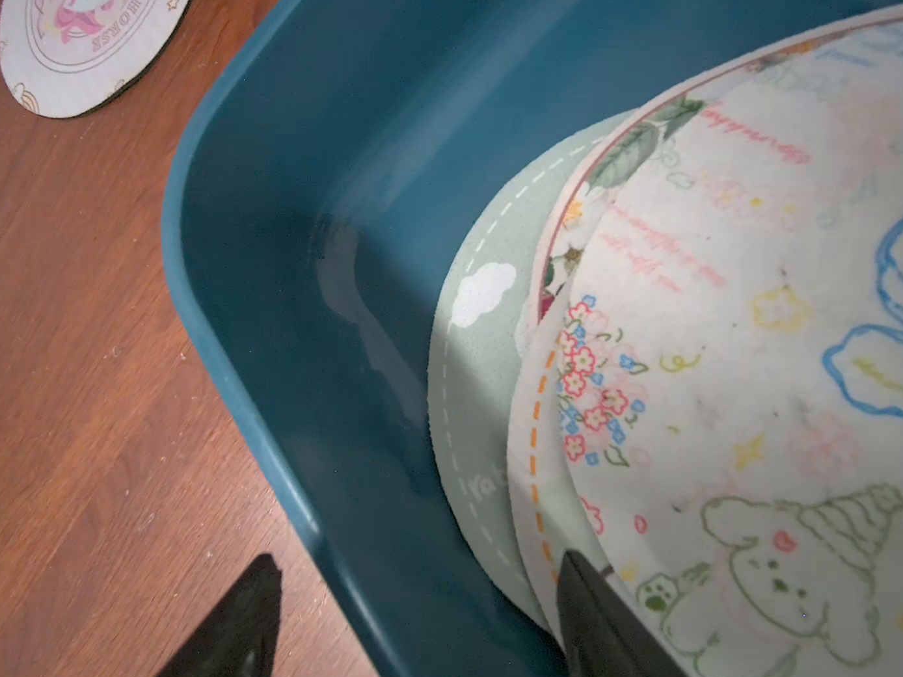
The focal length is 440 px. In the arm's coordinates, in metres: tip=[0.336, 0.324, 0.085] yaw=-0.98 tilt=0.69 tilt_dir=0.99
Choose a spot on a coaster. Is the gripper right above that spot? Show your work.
Coaster: pixel (92, 7)
Where the gripper would land: (473, 522)
Offset right in the image ≈ -0.227 m
Offset up in the image ≈ 0.251 m
Image right, in the arm's axes = (cos(yaw), sin(yaw)) = (cos(-0.98), sin(-0.98)) = (0.557, -0.830)
Image up, in the arm's axes = (-sin(yaw), cos(yaw)) = (0.830, 0.557)
Move = offset right · image right + offset up · image up = -0.227 · (0.557, -0.830) + 0.251 · (0.830, 0.557) = (0.082, 0.328) m
New position = tip + move = (0.336, 0.324) + (0.082, 0.328) = (0.418, 0.652) m
Length of the move = √(0.082² + 0.328²) = 0.338 m
Lined up (within 0.02 m)? 0.338 ≥ 0.02, so no
